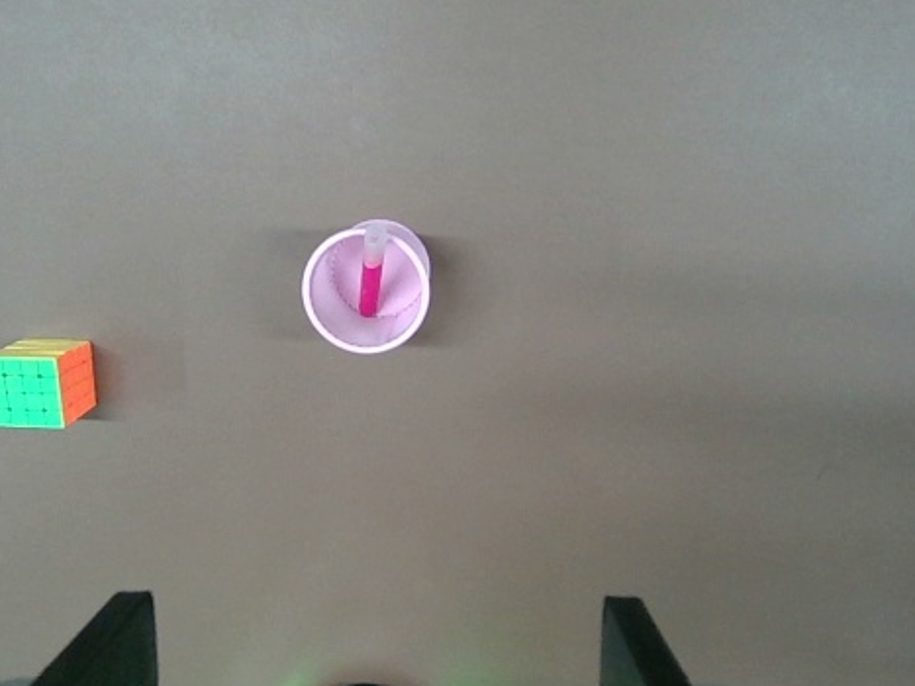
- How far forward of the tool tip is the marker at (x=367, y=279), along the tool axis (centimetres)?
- approx. 42.2 cm
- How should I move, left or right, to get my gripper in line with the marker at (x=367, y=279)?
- left
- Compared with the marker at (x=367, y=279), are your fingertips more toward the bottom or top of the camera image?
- bottom
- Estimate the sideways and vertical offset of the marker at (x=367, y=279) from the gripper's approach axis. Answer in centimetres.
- 3.6 cm to the left and 8.3 cm up
